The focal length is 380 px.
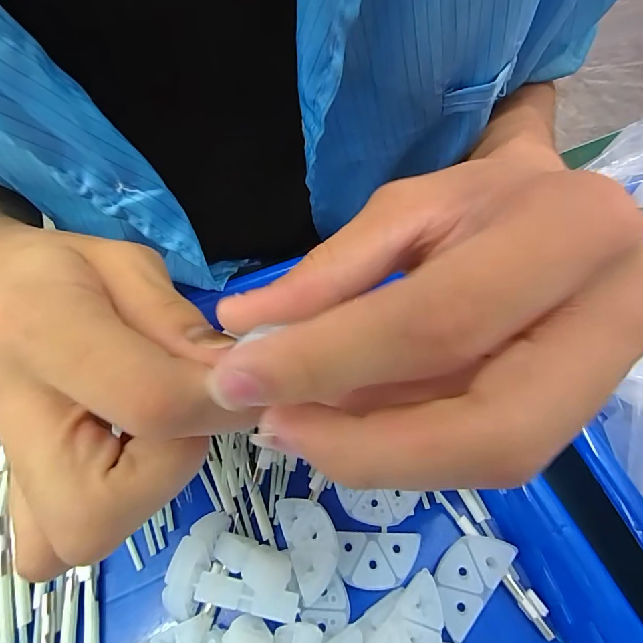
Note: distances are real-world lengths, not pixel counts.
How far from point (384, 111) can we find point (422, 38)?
0.109 ft

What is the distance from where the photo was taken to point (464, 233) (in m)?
0.101

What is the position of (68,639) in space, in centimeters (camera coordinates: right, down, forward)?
(-9.9, 12.4, 15.6)

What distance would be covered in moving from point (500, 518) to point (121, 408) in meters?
0.156

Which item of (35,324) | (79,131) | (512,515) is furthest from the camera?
(512,515)

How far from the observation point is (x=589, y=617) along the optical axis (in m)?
0.138

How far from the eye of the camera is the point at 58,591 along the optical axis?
16.3 cm

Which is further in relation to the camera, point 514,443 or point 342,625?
point 342,625

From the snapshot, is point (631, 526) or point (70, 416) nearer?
point (70, 416)

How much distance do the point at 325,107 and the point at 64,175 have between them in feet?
0.347

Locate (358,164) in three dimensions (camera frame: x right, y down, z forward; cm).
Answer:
(2.1, -8.6, 20.8)

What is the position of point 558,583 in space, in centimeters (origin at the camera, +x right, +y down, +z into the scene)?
(9.0, 9.9, 14.6)

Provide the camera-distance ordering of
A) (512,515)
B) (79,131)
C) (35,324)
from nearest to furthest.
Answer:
(35,324)
(79,131)
(512,515)

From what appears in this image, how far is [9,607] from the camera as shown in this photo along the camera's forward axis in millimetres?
160

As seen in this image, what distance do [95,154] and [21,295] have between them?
0.230 feet

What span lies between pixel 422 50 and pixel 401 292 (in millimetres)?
144

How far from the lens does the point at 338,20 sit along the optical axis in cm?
13.2

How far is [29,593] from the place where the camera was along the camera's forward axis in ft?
0.537

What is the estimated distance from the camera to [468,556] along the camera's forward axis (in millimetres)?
153

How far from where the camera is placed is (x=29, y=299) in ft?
0.341

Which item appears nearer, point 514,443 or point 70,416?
point 514,443

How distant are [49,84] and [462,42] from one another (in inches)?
6.24

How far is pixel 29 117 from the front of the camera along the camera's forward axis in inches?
5.15
